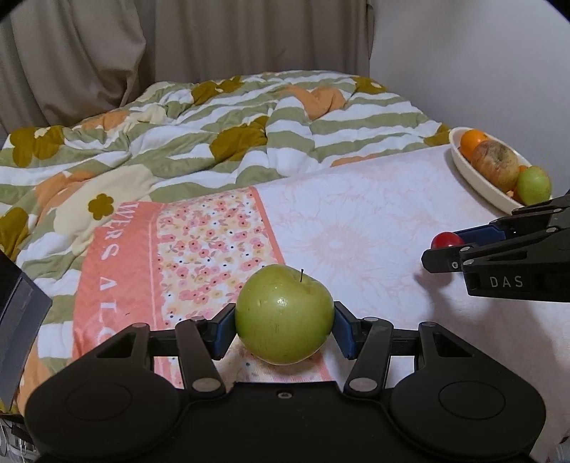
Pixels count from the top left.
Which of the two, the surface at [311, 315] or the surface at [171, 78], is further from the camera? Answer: the surface at [171, 78]
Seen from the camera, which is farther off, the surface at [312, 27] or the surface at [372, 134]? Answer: the surface at [312, 27]
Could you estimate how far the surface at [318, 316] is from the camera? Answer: approx. 124 mm
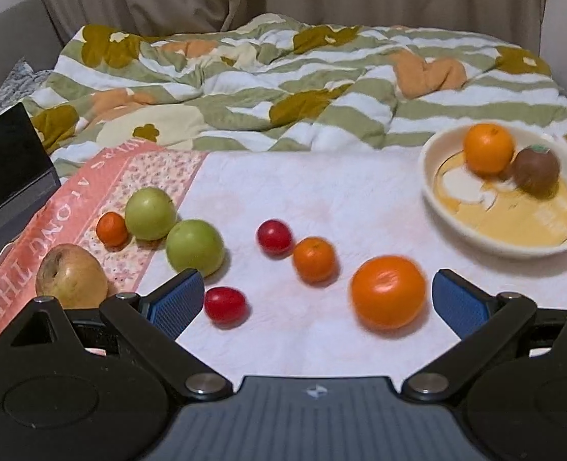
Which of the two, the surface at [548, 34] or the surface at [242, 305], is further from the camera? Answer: the surface at [548, 34]
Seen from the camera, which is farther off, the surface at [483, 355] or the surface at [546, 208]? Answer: the surface at [546, 208]
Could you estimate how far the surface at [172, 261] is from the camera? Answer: approx. 322 mm
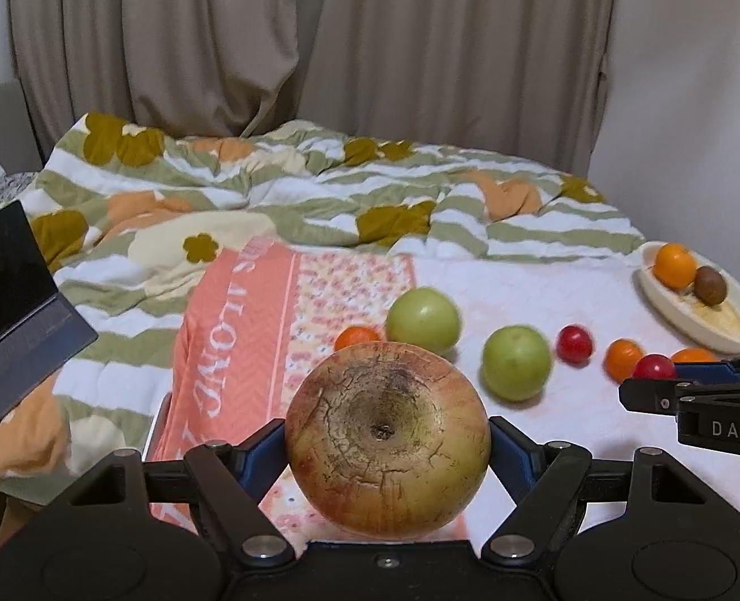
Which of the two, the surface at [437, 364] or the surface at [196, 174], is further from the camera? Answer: the surface at [196, 174]
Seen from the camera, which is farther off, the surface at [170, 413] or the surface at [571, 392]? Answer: the surface at [571, 392]
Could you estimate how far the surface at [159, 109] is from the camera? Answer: approx. 1163 mm
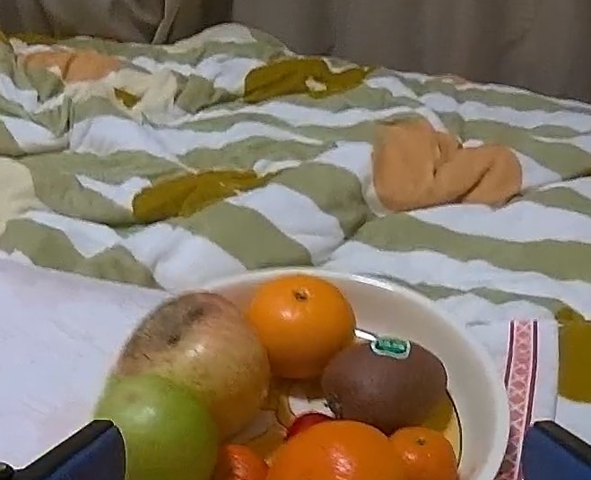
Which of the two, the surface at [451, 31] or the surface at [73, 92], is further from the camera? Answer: the surface at [451, 31]
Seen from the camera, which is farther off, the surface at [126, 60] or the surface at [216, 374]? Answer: the surface at [126, 60]
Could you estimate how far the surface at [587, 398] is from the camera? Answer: approx. 470 mm
